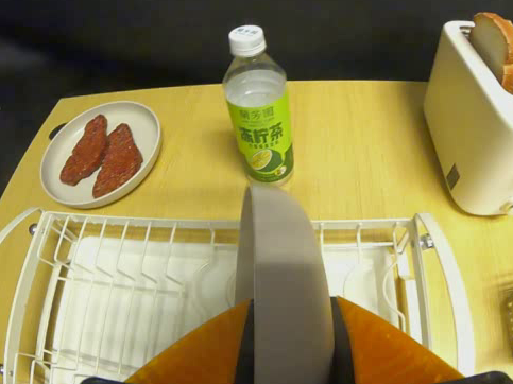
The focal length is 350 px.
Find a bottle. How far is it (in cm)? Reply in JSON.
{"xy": [256, 77], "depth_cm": 28.5}
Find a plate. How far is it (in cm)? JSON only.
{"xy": [129, 112], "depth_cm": 48.0}
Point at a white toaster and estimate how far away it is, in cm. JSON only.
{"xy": [511, 139], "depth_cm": 25.9}
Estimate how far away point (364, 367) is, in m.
0.087
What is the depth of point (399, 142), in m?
0.449
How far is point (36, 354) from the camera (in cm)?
23.7
